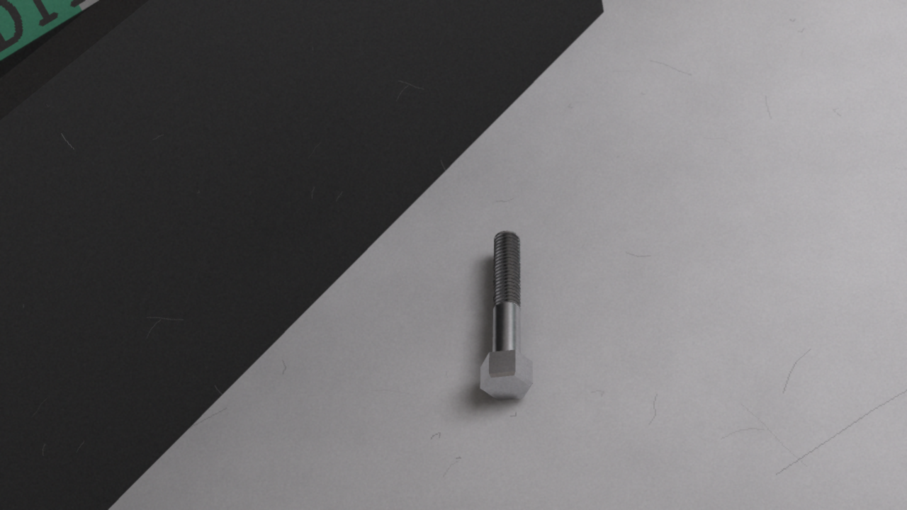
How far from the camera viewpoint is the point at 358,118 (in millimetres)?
375

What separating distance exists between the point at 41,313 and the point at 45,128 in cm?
4.8

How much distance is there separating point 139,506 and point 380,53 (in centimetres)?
14.3

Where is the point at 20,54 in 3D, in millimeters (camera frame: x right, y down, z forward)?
(-168, -78, 505)

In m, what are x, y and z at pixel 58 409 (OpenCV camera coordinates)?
(-0.100, 0.039, 0.331)

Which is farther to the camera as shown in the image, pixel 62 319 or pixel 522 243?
pixel 522 243

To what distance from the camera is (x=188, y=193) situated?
33.6 cm

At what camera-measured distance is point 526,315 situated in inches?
14.66

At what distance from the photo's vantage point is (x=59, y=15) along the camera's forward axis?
1.152 ft

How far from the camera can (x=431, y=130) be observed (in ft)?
1.325

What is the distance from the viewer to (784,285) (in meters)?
0.360

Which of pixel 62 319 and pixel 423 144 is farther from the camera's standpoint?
pixel 423 144

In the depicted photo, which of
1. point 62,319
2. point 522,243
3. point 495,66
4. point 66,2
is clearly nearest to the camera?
point 62,319

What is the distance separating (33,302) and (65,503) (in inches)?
2.55

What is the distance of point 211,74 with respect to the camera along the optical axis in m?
0.326

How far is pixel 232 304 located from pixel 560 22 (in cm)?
15.0

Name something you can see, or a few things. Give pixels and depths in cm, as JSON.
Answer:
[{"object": "bolt", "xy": [506, 355], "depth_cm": 34.9}]

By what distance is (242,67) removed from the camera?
0.333 meters
